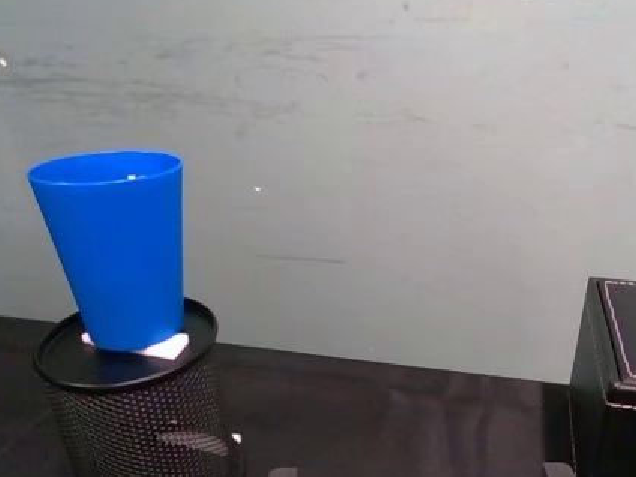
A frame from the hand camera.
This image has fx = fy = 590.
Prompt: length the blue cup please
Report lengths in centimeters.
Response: 9.3 centimeters

